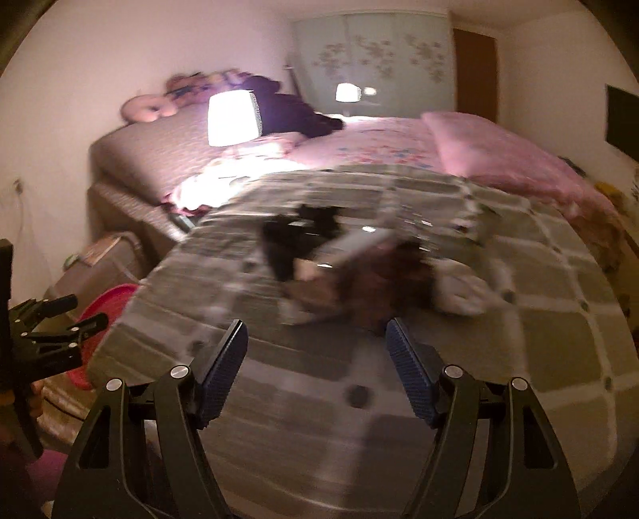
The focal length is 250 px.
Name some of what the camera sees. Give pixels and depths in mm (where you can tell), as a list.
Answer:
- checked grey blanket (519, 359)
- basket (116, 300): 335 mm
- pink quilt (499, 152): 645 mm

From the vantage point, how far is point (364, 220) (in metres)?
0.286

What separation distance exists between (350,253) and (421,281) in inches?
2.21

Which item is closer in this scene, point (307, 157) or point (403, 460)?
point (403, 460)

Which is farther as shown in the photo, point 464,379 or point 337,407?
point 337,407

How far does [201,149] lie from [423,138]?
3.958ft

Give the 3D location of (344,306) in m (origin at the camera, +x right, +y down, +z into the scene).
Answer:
(0.019, 0.031, 0.174)

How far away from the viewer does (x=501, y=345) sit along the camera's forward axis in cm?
14.3

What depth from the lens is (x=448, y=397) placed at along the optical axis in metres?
0.062

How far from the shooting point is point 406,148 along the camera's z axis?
1.025 meters

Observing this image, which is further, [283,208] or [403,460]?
[283,208]

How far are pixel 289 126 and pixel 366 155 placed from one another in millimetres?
649

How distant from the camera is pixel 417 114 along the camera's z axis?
9.250 ft

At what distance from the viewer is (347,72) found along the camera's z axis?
8.846ft

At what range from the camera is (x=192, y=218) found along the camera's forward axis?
820 millimetres

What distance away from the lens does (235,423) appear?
126 mm

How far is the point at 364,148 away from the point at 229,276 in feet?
3.421

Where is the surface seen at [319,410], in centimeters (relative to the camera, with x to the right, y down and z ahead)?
(0.1, 9.1, 13.3)
